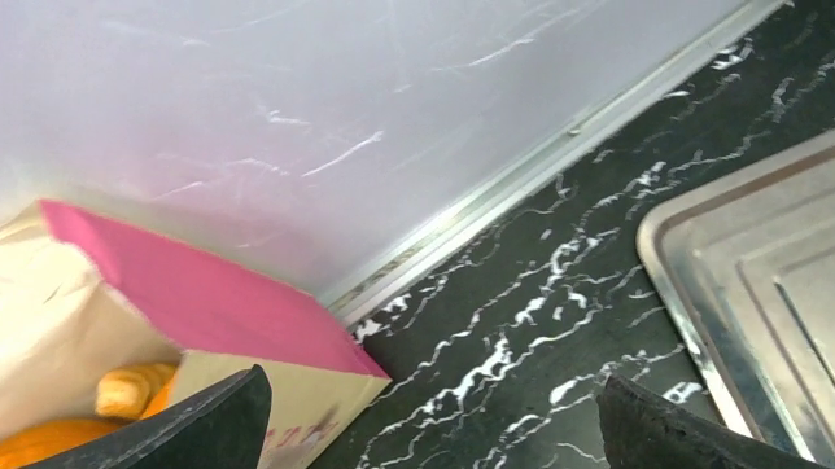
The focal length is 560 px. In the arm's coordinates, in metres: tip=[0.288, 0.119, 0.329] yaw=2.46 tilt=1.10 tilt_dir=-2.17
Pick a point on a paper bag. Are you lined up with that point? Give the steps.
Paper bag: at (83, 297)
Spot straight below the gripper: (502, 423)
Gap right in the image: about -0.217 m
Gap up in the image: about 0.064 m
Image right, in the arm's axes = (cos(yaw), sin(yaw)) = (cos(2.46), sin(2.46)) = (-0.777, 0.630)
Image up, in the arm's axes = (-sin(yaw), cos(yaw)) = (-0.630, -0.777)
Move = gap right * image right + gap up * image up = -0.217 * (-0.777, 0.630) + 0.064 * (-0.630, -0.777) = (0.128, -0.186) m
Goal = tip + move = (0.288, 0.119) + (0.128, -0.186) = (0.416, -0.067) m
Length of the move = sqrt(0.128^2 + (-0.186)^2) = 0.226 m
Lined up (within 0.02 m)? 0.226 >= 0.02, so no
